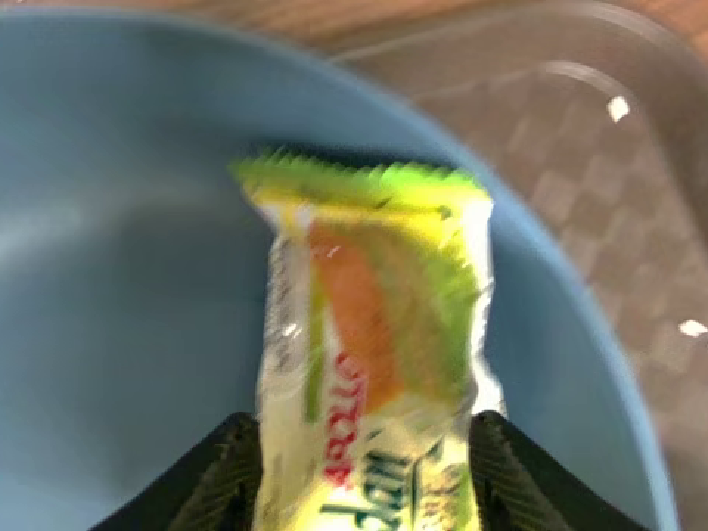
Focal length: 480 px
The camera depth at point (527, 335) is 9.3 cm.
The camera depth at point (348, 114) is 9.0 cm.
The camera depth at point (614, 239) is 14.0 cm.
The camera depth at point (438, 221) is 8.9 cm.
The camera depth at point (660, 413) is 13.4 cm.
The camera depth at point (558, 59) is 14.6 cm.
The estimated distance from point (527, 335) to point (438, 221) is 2.9 cm.
The distance between the camera and point (21, 301) comes out to 11.9 cm.
